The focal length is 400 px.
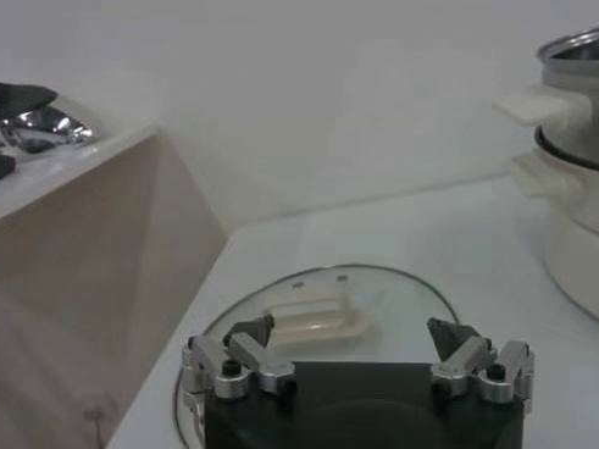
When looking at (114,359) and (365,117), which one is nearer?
(365,117)

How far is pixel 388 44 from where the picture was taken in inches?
22.31

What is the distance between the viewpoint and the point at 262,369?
0.477 ft

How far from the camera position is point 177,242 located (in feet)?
2.524

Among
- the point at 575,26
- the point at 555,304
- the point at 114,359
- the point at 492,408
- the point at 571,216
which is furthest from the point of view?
the point at 114,359

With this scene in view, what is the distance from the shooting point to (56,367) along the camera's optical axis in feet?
3.191

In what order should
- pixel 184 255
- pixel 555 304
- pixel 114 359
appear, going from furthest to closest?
pixel 114 359 > pixel 184 255 > pixel 555 304

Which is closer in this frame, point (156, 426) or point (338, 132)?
point (156, 426)

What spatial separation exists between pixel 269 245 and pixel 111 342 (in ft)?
1.694

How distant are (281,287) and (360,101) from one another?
309 mm

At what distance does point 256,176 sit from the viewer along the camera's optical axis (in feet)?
2.257

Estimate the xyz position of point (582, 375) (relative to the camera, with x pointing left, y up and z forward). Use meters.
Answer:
(-0.217, -0.116, 0.286)

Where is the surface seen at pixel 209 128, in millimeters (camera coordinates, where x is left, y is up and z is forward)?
(143, 154, 662)

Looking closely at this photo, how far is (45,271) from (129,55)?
1.561ft

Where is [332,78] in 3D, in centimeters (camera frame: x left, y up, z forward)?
(-5.0, 21.8, 59.9)

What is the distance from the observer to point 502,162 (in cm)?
61.7

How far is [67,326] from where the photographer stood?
2.966 ft

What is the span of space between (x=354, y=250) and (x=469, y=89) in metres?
0.298

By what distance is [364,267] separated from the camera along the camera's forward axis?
491mm

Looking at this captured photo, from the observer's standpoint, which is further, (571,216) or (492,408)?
(571,216)

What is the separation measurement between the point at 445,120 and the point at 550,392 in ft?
1.415

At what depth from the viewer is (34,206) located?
767mm

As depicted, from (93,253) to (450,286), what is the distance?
2.210 ft
